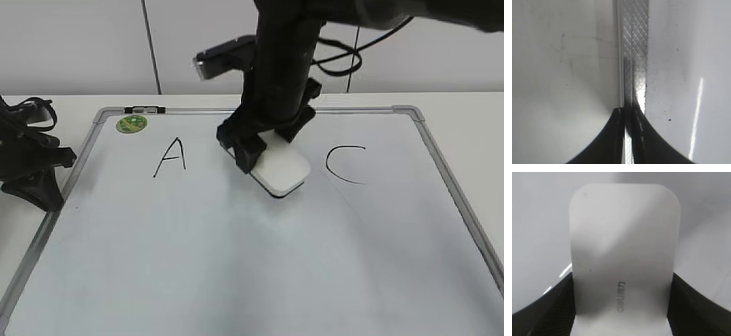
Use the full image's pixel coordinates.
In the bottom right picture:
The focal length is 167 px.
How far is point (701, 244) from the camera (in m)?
0.208
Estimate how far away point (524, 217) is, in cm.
20.9
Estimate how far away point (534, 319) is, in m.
0.065
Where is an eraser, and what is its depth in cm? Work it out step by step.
Location: (623, 250)
Edge pixels: (572, 259), (674, 259)
Size in the image = 674 − 572 = 102 px
True size ≈ 5.9 cm
Distance = focal length × true size / size in the image = 167 × 5.9 / 102 = 9.7 cm
